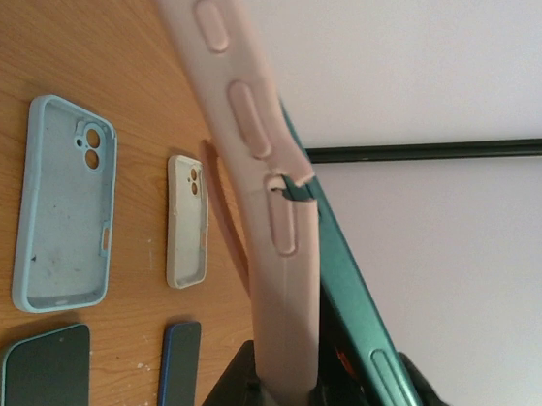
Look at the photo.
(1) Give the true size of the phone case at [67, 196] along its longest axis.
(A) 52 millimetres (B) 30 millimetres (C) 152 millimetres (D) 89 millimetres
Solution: C
